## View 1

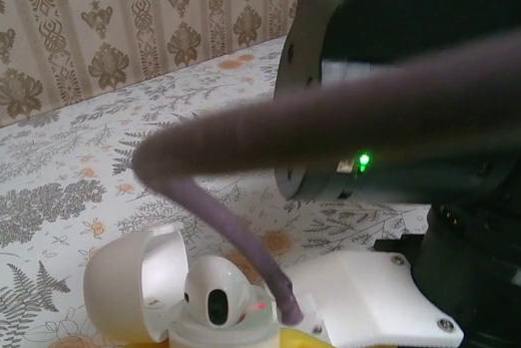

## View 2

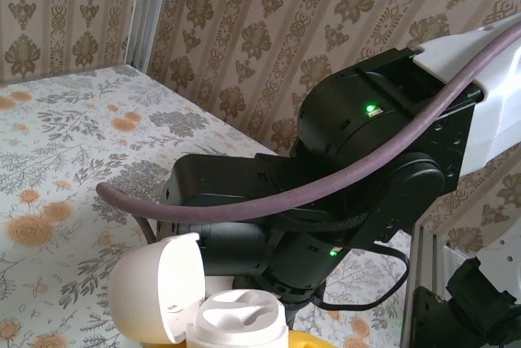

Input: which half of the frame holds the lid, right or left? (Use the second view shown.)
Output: left
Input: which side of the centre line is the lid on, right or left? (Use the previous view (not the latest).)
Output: left
